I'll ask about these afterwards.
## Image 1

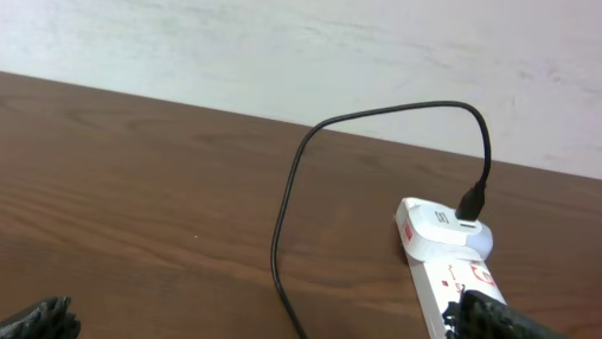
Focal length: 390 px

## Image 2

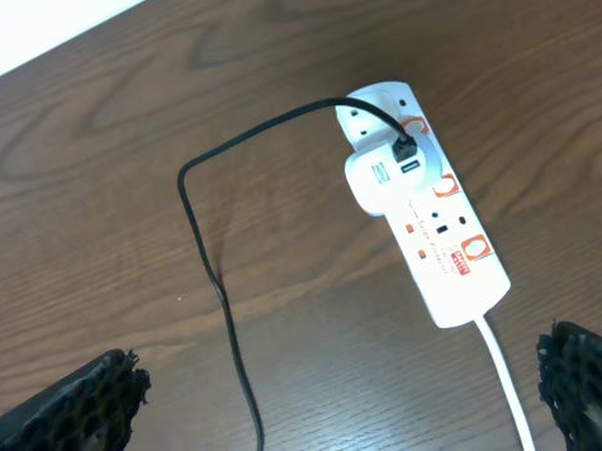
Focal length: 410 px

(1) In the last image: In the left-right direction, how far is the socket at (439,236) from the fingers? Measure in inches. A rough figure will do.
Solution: Right: 3 inches.
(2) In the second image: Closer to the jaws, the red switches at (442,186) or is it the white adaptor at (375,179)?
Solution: The white adaptor.
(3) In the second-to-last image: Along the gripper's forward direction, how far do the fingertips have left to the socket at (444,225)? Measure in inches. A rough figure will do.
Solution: 8 inches.
